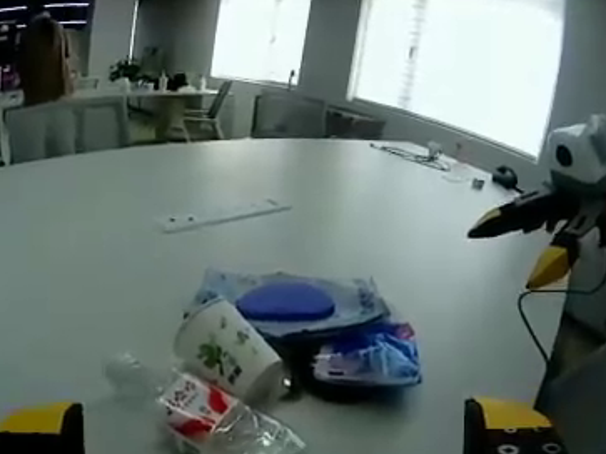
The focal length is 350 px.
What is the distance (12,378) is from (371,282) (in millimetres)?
423

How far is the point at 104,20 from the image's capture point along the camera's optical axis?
4.31 meters

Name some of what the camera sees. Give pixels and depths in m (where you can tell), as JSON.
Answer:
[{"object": "wipes pack", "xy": [289, 302], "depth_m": 0.389}, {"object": "blue packet", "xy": [364, 356], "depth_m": 0.294}, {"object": "white table", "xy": [45, 272], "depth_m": 0.386}, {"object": "long white strip", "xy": [224, 216], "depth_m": 0.647}, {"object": "paper cup", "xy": [227, 349], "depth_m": 0.274}, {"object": "crushed clear bottle", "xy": [226, 431]}]

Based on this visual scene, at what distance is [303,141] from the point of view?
151.0 centimetres

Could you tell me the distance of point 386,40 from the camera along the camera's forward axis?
267.4cm

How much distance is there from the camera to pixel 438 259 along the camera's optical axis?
641mm

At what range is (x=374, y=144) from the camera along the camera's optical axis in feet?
5.89

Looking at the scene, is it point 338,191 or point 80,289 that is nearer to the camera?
point 80,289

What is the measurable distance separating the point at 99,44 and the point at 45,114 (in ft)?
16.53

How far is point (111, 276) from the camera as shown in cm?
41.4

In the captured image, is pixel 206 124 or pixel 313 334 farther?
pixel 206 124

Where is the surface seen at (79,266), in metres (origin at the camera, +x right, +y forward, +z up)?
(-0.310, 0.417, -0.050)

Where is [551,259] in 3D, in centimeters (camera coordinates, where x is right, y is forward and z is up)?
(21.0, 24.1, -2.3)

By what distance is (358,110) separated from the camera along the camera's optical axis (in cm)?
300.4

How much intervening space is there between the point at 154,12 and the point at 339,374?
7.12 meters

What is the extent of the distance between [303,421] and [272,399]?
1.40 inches

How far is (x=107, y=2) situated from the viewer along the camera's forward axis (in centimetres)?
419.3

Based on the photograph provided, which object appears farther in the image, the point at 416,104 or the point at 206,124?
the point at 206,124
